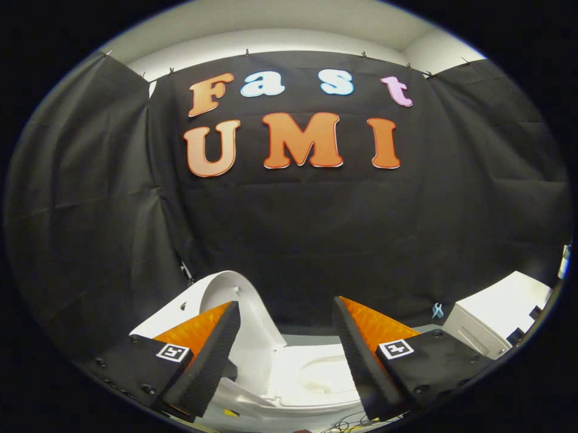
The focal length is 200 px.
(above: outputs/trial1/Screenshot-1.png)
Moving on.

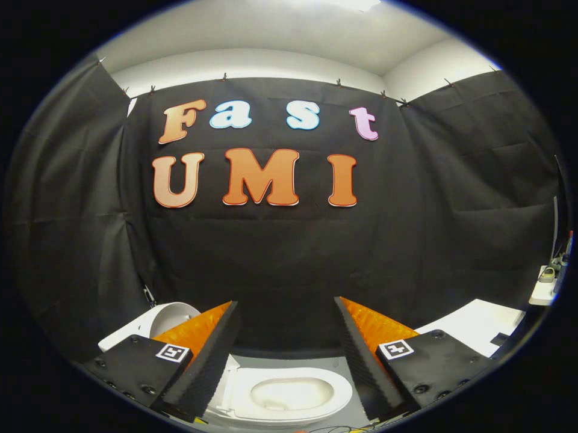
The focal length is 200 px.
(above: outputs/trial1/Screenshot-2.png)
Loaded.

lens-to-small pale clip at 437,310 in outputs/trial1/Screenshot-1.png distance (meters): 0.964
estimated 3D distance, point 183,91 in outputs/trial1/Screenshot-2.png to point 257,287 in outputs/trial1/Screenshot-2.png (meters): 1.650
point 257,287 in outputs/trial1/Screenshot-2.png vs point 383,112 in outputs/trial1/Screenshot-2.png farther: point 383,112 in outputs/trial1/Screenshot-2.png
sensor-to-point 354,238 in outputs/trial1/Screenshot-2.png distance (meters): 1.093
